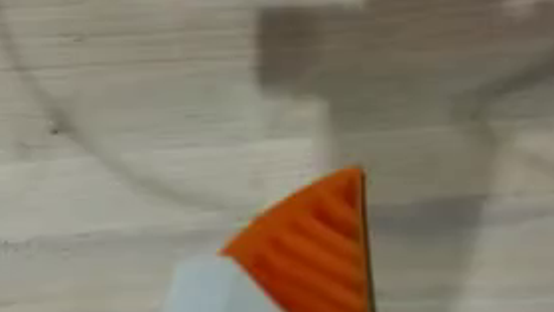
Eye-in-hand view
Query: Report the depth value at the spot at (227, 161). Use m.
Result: Depth: 0.422 meters.
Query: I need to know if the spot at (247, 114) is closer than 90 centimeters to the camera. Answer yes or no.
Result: Yes.
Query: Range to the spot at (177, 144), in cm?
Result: The spot at (177, 144) sits about 42.1 centimeters away.
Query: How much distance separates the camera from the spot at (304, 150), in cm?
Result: Around 41.8 centimeters.
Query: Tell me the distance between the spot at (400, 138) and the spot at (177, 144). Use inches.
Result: Around 5.0 inches, point to point.
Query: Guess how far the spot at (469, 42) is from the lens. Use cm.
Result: It's 39.6 centimeters away.
